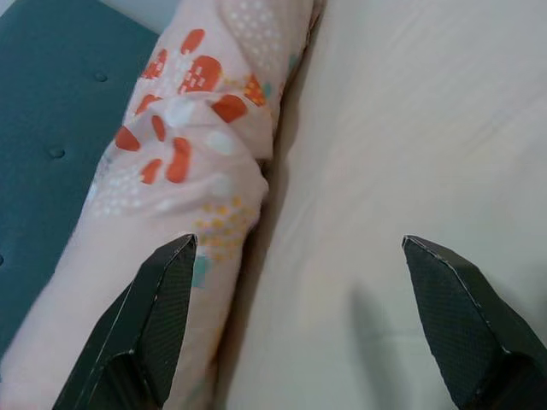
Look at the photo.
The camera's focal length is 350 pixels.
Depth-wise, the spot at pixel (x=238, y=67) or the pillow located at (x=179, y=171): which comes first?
pillow located at (x=179, y=171)

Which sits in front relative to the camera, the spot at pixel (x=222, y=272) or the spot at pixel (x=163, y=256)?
spot at pixel (x=163, y=256)

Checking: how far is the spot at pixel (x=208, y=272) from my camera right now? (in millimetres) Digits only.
317

